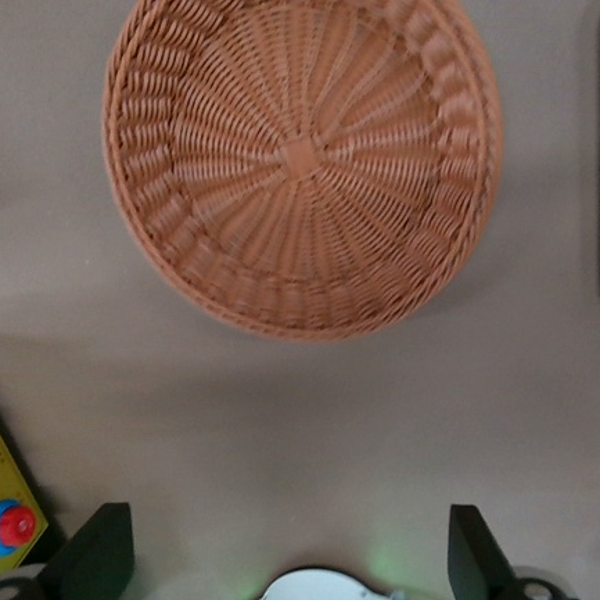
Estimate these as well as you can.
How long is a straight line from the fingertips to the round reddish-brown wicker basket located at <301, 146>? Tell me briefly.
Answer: 13.2 inches away.
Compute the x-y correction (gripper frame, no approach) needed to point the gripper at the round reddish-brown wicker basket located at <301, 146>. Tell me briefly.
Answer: Go 0.5 inches to the left and 6.3 inches up.
